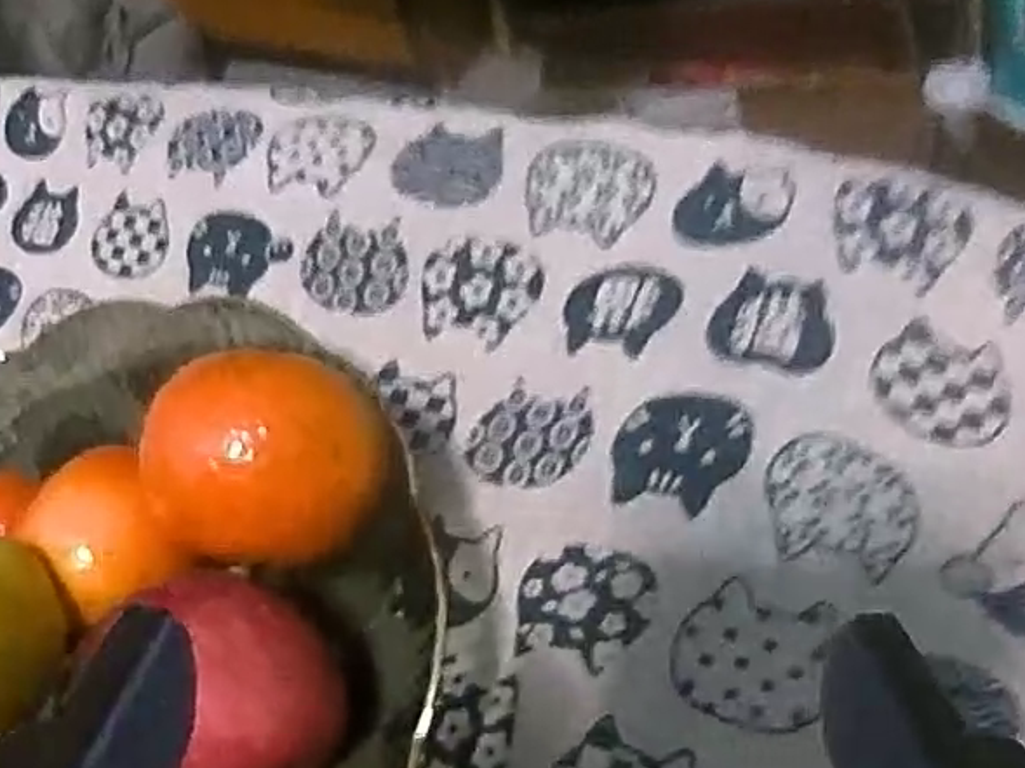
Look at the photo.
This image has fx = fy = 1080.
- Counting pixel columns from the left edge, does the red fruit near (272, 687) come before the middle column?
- Yes
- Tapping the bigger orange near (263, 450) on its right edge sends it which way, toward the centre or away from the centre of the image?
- Away from the centre
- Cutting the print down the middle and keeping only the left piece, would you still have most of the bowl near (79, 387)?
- Yes
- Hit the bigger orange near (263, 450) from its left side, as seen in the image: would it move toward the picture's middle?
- Yes
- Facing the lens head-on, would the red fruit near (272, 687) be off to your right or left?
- Right
